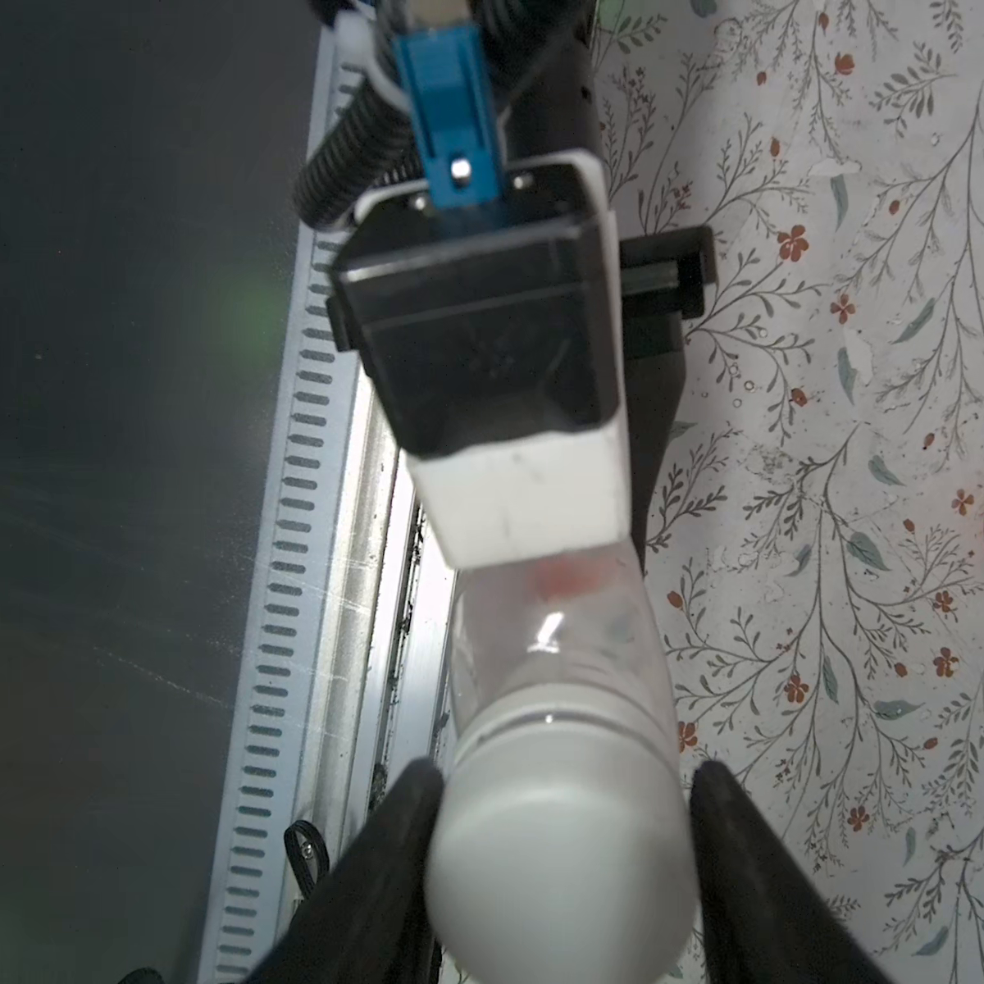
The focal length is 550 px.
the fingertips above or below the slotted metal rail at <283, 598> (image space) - below
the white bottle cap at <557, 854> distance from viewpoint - 7.3 centimeters
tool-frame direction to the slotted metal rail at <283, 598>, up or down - down
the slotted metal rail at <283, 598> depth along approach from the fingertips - 18.6 centimeters
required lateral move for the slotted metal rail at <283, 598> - left
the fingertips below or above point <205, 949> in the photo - above
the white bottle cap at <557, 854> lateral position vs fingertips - 0.2 centimeters to the left
